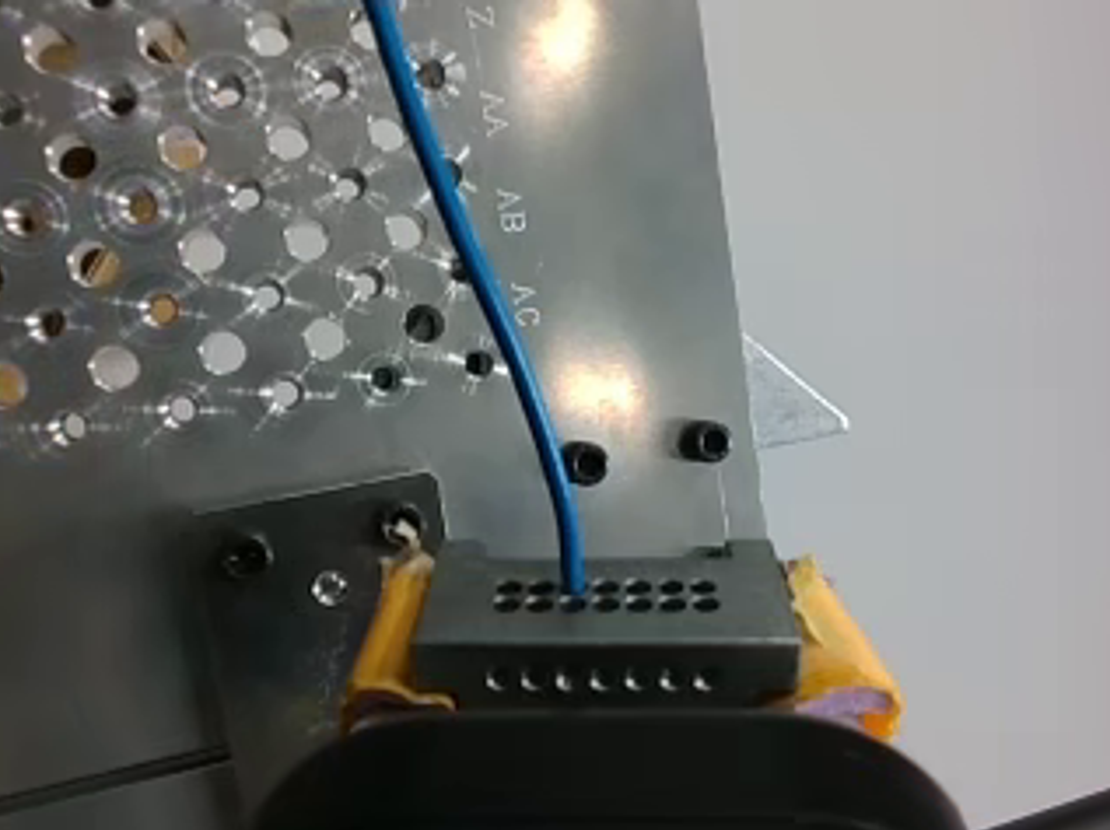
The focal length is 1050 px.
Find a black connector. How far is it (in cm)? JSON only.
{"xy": [607, 614], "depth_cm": 11.1}
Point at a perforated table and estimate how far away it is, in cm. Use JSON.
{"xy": [54, 225], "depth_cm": 20.0}
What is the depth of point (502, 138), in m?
0.224
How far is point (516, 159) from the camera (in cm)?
22.5
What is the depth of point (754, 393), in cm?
25.8
